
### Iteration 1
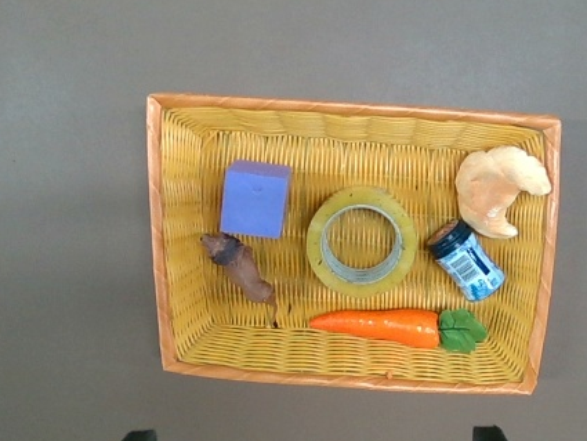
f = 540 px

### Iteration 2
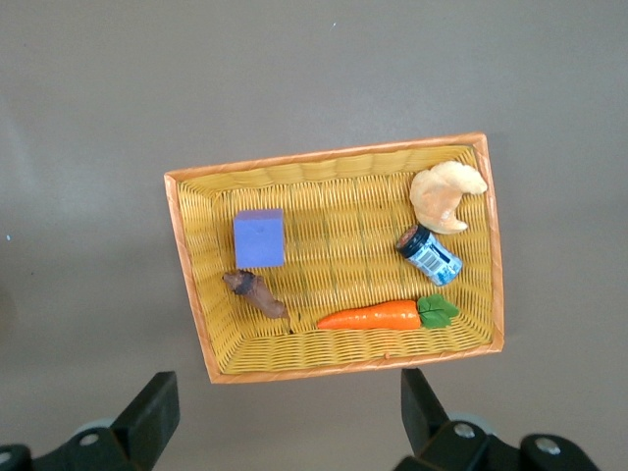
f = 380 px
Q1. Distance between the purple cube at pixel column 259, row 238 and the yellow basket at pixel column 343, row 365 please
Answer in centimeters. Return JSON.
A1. {"estimate_cm": 20}


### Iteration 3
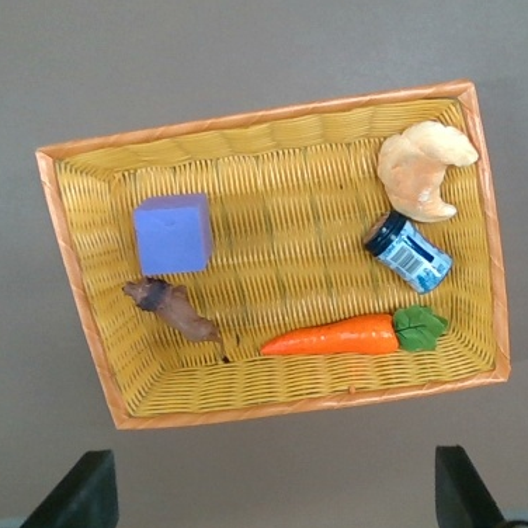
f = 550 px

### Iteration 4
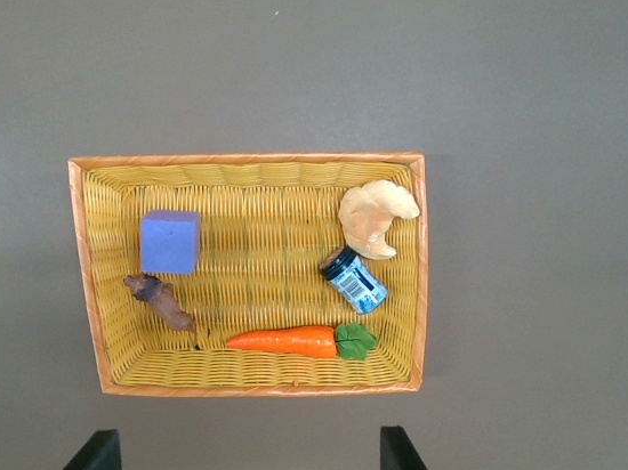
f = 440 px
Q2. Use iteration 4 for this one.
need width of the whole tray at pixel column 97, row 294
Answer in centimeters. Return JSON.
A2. {"estimate_cm": 40}

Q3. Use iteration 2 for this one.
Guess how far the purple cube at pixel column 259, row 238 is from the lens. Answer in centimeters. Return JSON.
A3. {"estimate_cm": 47}

